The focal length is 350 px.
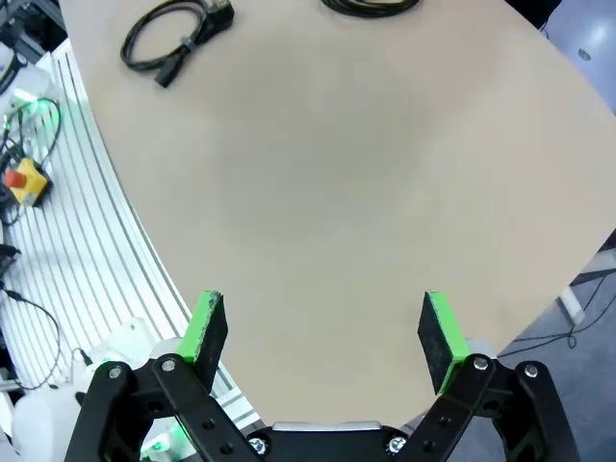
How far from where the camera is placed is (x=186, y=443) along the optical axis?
467 mm

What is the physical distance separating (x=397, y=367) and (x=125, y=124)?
455 mm

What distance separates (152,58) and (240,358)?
0.434 meters

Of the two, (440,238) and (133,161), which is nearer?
(440,238)

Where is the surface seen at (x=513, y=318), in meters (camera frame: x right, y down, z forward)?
(0.215, 0.082, 0.317)

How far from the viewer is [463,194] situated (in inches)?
13.48

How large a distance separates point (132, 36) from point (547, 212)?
0.640 metres

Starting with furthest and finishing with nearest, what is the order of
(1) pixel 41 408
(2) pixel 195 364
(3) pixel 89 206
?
(3) pixel 89 206 > (1) pixel 41 408 > (2) pixel 195 364

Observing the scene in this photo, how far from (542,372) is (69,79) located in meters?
0.980

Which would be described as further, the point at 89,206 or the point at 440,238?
the point at 89,206

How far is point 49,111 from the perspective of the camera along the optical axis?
641 mm

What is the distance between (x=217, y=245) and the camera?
1.212 feet

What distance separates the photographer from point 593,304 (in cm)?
104.1

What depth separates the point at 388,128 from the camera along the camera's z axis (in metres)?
0.364

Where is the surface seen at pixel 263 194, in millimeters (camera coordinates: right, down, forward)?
(-50, -49, 371)

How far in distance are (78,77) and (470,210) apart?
87.2 centimetres

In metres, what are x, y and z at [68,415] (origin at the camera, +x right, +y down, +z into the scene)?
(-0.274, 0.200, 0.291)

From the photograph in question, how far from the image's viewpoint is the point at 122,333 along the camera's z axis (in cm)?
50.8

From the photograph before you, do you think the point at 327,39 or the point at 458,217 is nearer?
the point at 458,217

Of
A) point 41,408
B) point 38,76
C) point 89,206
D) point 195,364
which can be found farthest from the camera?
point 38,76

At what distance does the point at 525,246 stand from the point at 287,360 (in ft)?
0.920

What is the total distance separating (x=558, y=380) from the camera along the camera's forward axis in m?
1.023

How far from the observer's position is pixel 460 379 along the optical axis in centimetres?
8.8
